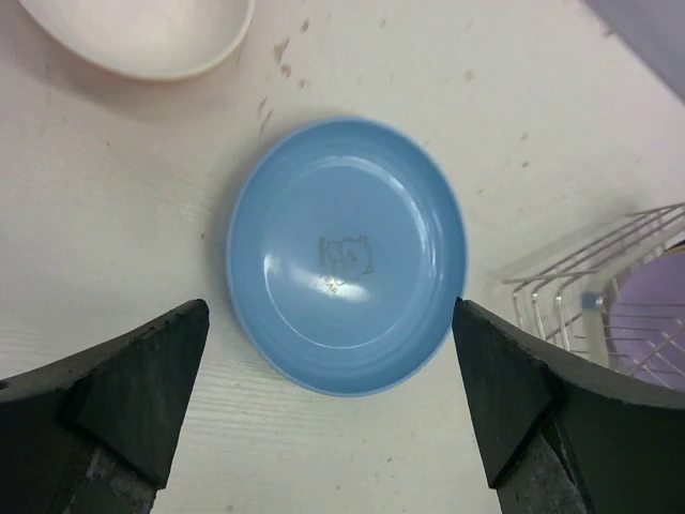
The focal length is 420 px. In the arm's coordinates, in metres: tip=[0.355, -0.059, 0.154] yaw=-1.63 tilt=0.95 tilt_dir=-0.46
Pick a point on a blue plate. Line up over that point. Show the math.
Blue plate: at (345, 256)
Where the gripper would land: (231, 298)
Offset right in the picture ≈ 0.088 m
Offset up in the picture ≈ 0.028 m
Picture right, in the arm's axes = (cos(yaw), sin(yaw)) = (cos(-1.63), sin(-1.63)) = (-0.059, -0.998)
Picture up, in the arm's axes = (-sin(yaw), cos(yaw)) = (0.998, -0.059)
Move = offset right × picture right + offset up × picture up = 0.088 × (-0.059, -0.998) + 0.028 × (0.998, -0.059) = (0.023, -0.089) m
New position = tip + move = (0.355, -0.059) + (0.023, -0.089) = (0.378, -0.148) m
Length of the move = √(0.023² + (-0.089)²) = 0.092 m
Lined up already (within 0.02 m)? 0.092 ≥ 0.02, so no
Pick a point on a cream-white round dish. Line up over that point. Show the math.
Cream-white round dish: at (140, 32)
Where the gripper would land: (231, 298)
Offset right in the picture ≈ -0.054 m
Offset up in the picture ≈ 0.161 m
Picture right, in the arm's axes = (cos(yaw), sin(yaw)) = (cos(-1.63), sin(-1.63)) = (-0.059, -0.998)
Picture up, in the arm's axes = (-sin(yaw), cos(yaw)) = (0.998, -0.059)
Move = offset right × picture right + offset up × picture up = -0.054 × (-0.059, -0.998) + 0.161 × (0.998, -0.059) = (0.164, 0.044) m
New position = tip + move = (0.355, -0.059) + (0.164, 0.044) = (0.519, -0.015) m
Length of the move = √(0.164² + 0.044²) = 0.170 m
Lined up already (within 0.02 m)? 0.170 ≥ 0.02, so no
